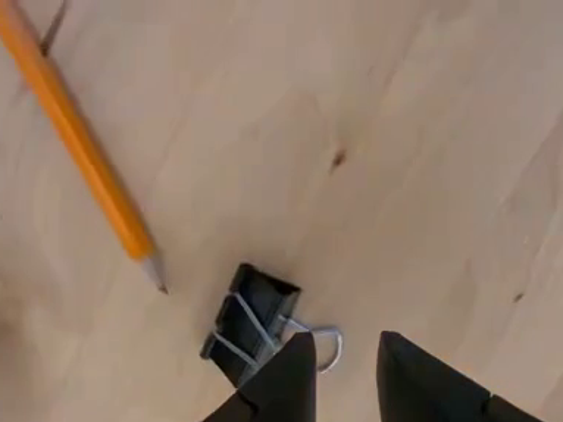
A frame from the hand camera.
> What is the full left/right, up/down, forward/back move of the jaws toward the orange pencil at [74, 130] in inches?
2.8 inches to the left, then 1.8 inches up, then 1.6 inches forward
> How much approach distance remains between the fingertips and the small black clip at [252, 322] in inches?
about 1.4 inches
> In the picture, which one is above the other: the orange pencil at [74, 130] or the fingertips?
the orange pencil at [74, 130]
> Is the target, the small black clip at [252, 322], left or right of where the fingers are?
left
